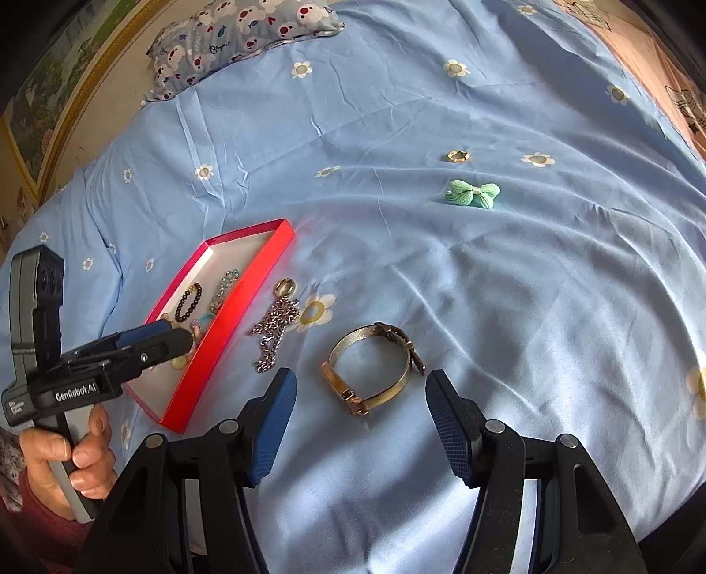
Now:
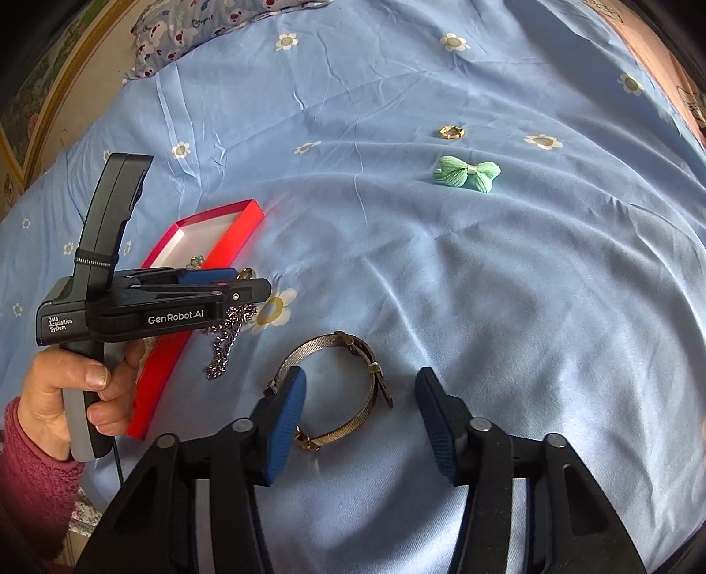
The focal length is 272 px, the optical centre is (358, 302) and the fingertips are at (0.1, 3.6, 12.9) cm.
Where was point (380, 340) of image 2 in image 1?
[411, 328]
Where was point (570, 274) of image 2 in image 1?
[558, 269]
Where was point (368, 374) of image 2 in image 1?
[403, 352]
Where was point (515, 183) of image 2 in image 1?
[513, 200]
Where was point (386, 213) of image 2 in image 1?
[407, 229]
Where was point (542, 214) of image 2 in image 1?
[535, 224]
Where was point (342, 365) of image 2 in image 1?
[380, 348]
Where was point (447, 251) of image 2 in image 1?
[460, 258]
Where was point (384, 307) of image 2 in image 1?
[413, 303]
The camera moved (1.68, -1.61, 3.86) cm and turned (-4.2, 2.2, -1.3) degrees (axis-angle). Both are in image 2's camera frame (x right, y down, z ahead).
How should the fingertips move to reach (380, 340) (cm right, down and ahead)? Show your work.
Same point in image 1: (411, 328)
Lens distortion: small
Corrected for the turn = (411, 328) rotated by (4.2, -2.2, 1.3) degrees = (400, 309)
Shift in y = 309 - 340 = -31 px
Pixels from centre = 309 - 302 = 7 px
Depth = (focal length * move down - pixels from centre * move ahead) / shift = (272 * (-1.61) - 7 * 3.86) / (-31) = (-437.92 - 27.02) / (-31) = -464.94 / (-31) = 15.0 cm
Right of the camera = (x - centre x) * depth / focal length = (380 - 358) * 15.0 / 272 = 1.2 cm
Down from the camera = (y - centre y) * depth / focal length = (340 - 302) * 15.0 / 272 = 2.1 cm
From the fingertips = (right, down, depth) - fingertips = (1.2, 2.1, 15.0) - (0.1, 3.6, 12.9) = (1.1, -1.5, 2.1) cm
Between the fingers? no
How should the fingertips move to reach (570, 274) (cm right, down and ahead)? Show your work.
Same point in image 1: (558, 269)
Lens distortion: too large to triangulate
Estimated depth: about 12.0 cm
Right of the camera: about 12.1 cm
Down from the camera: about -1.6 cm
From the fingertips = (right, down, depth) - fingertips = (12.1, -1.6, 12.0) - (0.1, 3.6, 12.9) = (12.0, -5.2, -0.9) cm
Between the fingers? no
